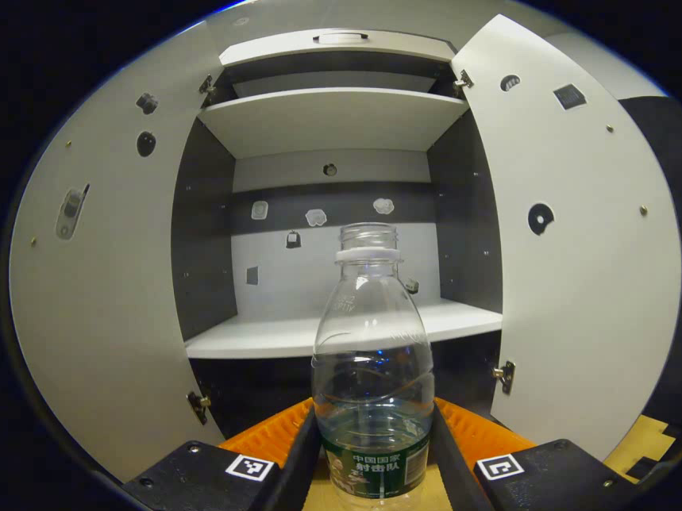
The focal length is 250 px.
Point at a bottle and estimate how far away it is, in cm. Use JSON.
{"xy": [372, 372], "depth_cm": 10.1}
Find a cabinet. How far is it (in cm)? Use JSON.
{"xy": [333, 118], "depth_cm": 38.7}
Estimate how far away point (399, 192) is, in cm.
57.1
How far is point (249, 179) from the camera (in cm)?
49.7
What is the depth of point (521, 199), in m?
0.273
